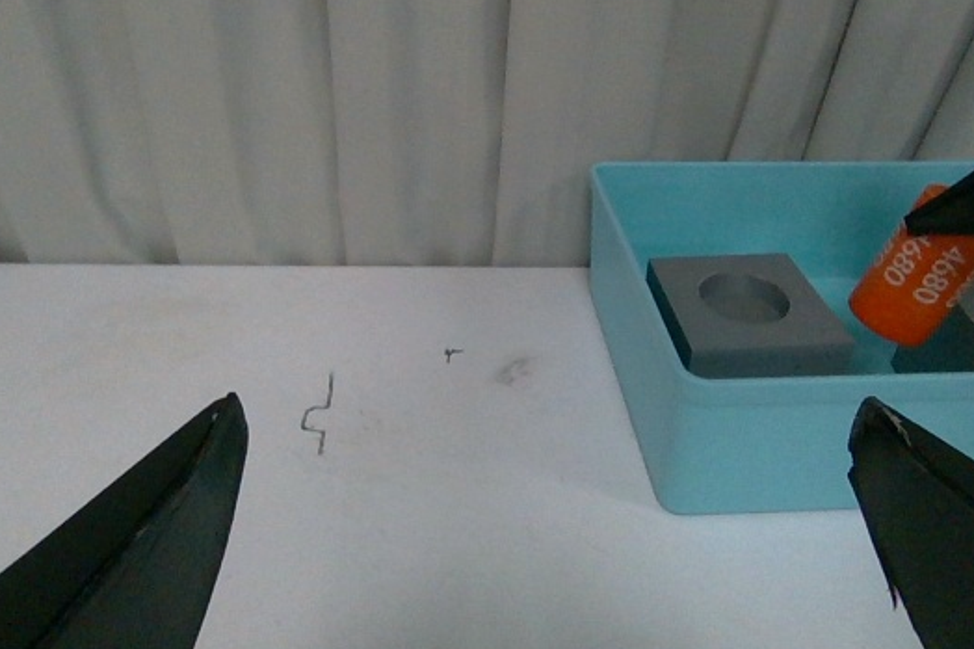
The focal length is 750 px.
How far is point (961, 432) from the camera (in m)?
0.361
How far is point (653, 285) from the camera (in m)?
0.447
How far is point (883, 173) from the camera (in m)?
0.540
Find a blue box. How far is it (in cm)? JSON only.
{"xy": [737, 443], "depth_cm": 35.8}
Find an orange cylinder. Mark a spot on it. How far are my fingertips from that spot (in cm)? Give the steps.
Where the fingertips would meet: at (531, 405), depth ≈ 10.2 cm
Orange cylinder: at (902, 298), depth ≈ 39.9 cm
Ahead = object depth - fingertip depth = 39.9 - 10.2 = 29.7 cm
Right of the fingertips ≈ 22.8 cm
Down from the fingertips ≈ 0.5 cm
Total distance = sqrt(ahead^2 + right^2 + down^2) = sqrt(29.7^2 + 22.8^2 + 0.5^2) = 37.4 cm
